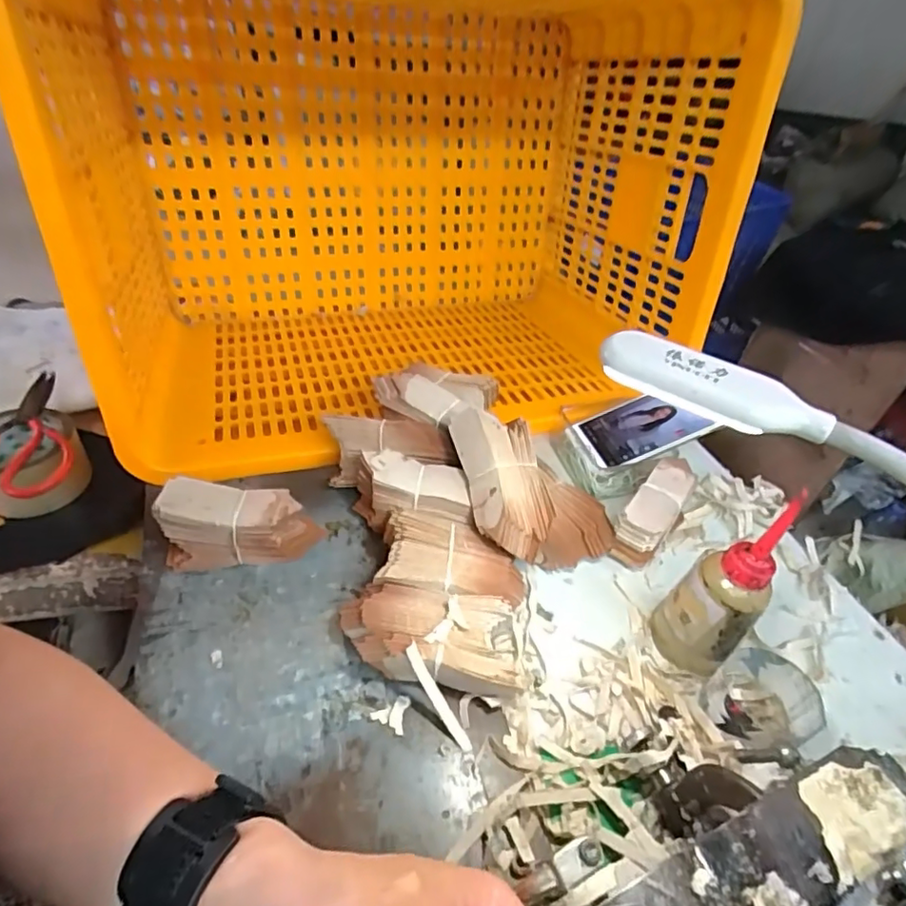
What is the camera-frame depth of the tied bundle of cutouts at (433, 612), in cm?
46.1
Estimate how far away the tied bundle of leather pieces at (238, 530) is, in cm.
48.3
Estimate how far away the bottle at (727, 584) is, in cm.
42.4
